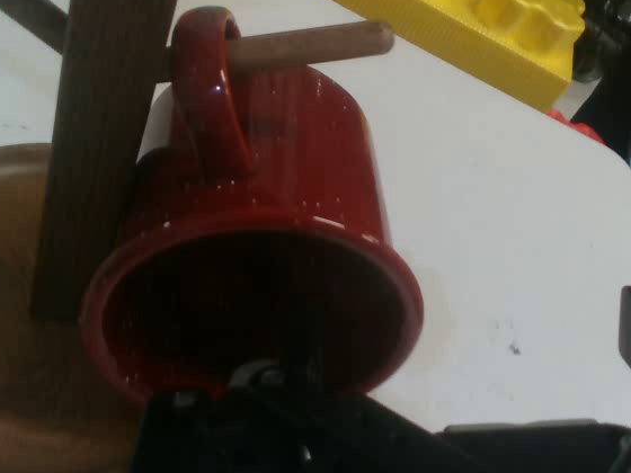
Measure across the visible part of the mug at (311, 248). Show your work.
Actual size ≈ 8.8 cm
Opposite edges: (133, 189), (417, 284)
Apparent size = √((417 − 133)² + (284 − 189)²) = 299 px
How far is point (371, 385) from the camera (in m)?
0.224
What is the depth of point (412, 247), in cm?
37.4
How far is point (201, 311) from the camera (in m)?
0.249
